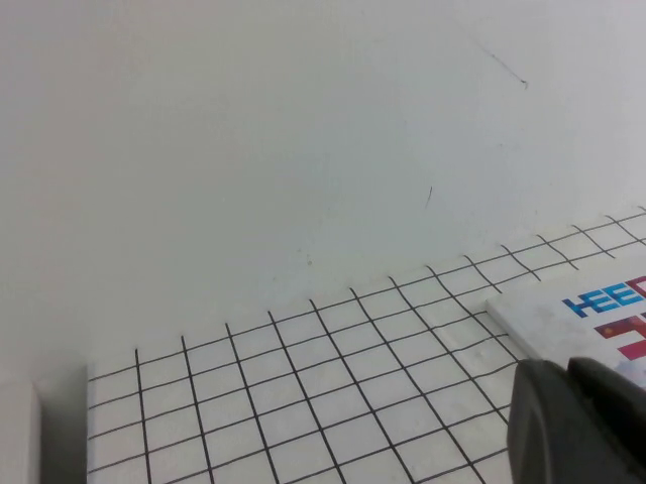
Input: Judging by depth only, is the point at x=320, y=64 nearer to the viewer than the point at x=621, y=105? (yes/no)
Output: Yes
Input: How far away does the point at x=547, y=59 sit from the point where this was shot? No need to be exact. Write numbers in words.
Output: Sixty-two centimetres
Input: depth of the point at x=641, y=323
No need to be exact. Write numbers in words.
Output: Sixty-one centimetres
